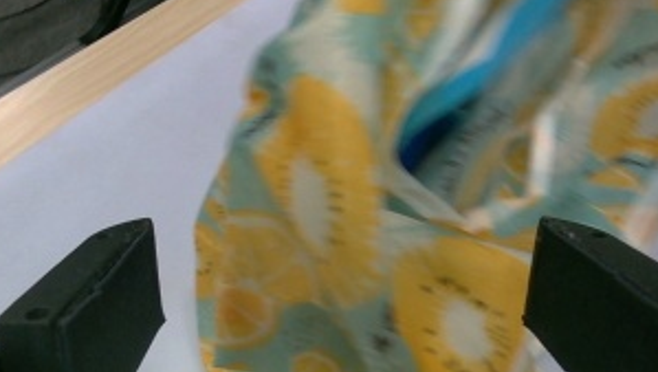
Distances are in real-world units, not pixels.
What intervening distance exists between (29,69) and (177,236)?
43.40 inches

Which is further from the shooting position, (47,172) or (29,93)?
(29,93)

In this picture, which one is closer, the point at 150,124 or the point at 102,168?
the point at 102,168

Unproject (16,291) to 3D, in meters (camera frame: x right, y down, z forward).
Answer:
(-0.190, 0.064, 0.272)

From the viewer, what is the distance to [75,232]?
0.303m

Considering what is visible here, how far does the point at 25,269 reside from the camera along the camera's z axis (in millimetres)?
281

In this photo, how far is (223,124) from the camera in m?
0.386

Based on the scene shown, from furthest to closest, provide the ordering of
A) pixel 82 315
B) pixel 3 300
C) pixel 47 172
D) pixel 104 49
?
1. pixel 104 49
2. pixel 47 172
3. pixel 3 300
4. pixel 82 315

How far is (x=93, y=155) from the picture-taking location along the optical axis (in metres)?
0.340

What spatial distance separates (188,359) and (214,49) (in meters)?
0.278

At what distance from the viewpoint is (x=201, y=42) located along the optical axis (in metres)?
0.433

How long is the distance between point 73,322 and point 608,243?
85 mm

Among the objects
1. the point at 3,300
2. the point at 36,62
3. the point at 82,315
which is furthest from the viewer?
the point at 36,62

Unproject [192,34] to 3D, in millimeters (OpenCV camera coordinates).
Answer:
(-130, -144, 450)

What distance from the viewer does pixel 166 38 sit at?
0.439m

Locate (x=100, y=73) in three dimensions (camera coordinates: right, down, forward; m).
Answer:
(-0.197, -0.097, 0.400)

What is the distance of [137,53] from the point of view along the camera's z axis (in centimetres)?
42.1

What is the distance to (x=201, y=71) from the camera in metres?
0.413

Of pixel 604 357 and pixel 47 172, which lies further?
pixel 47 172

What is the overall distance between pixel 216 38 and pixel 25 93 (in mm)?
169

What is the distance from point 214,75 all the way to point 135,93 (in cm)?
6.9

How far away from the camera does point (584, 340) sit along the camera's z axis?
0.080 metres

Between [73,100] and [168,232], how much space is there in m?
0.153
